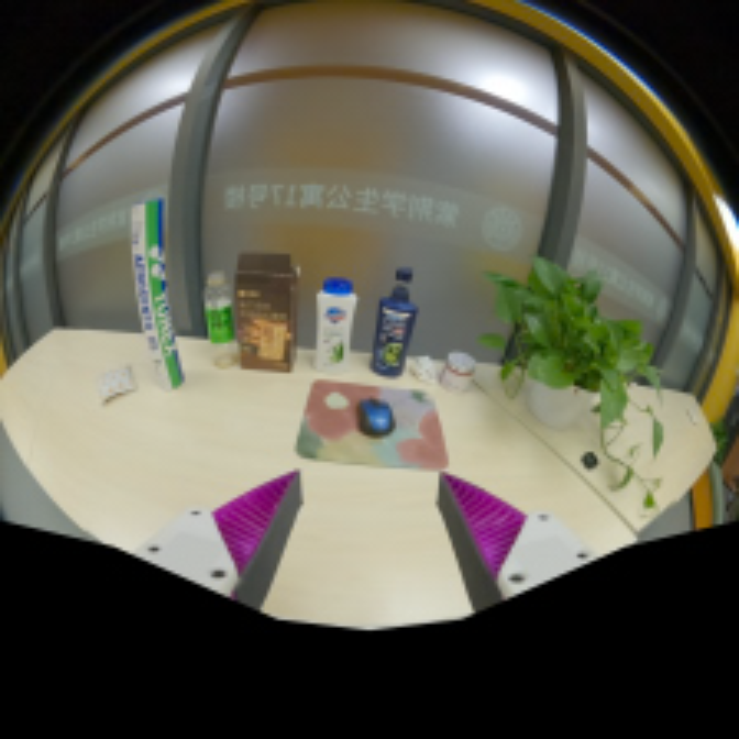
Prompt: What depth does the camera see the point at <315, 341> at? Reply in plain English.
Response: The range from the camera to the point at <315, 341> is 823 mm.

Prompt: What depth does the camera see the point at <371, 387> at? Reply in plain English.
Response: The range from the camera to the point at <371, 387> is 609 mm.

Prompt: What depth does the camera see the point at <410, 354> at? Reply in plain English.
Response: The range from the camera to the point at <410, 354> is 854 mm.

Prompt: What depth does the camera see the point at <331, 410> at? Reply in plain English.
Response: The range from the camera to the point at <331, 410> is 535 mm.

